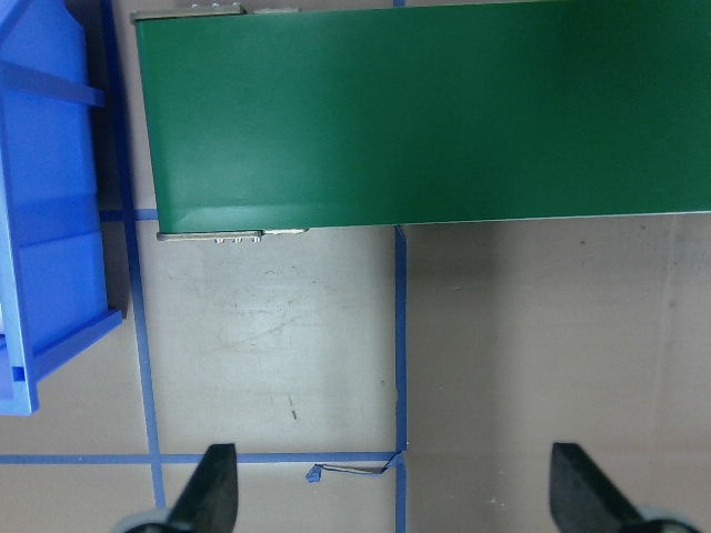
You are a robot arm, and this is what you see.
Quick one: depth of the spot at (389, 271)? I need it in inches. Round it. 18 in.
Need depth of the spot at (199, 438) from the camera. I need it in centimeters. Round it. 50 cm.
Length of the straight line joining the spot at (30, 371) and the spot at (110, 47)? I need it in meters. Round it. 0.27 m.
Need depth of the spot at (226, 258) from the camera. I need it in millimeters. 462 mm.
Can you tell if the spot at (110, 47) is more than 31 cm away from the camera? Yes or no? Yes.
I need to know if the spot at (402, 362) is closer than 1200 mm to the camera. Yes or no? Yes.
